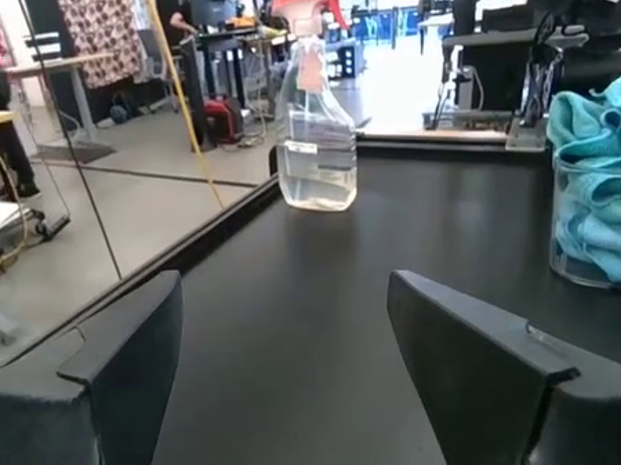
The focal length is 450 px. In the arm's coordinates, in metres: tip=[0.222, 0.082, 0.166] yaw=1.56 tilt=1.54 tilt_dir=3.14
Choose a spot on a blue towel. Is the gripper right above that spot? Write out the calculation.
Blue towel: at (614, 129)
Spot straight below the gripper: below the picture
Error right in the picture ~ 0.297 m
Error up in the picture ~ 0.284 m
Picture right, in the arm's axes = (cos(yaw), sin(yaw)) = (cos(1.56), sin(1.56)) = (0.011, 1.000)
Picture up, in the arm's axes = (-sin(yaw), cos(yaw)) = (-1.000, 0.011)
Move = error right * picture right + error up * picture up = 0.297 * (0.011, 1.000) + 0.284 * (-1.000, 0.011) = (-0.281, 0.300) m
Target = tip + move = (0.222, 0.082) + (-0.281, 0.300) = (-0.059, 0.382) m
Length of the move = sqrt((-0.281)**2 + 0.300**2) = 0.411 m
Lined up (within 0.02 m)? 0.411 >= 0.02, so no
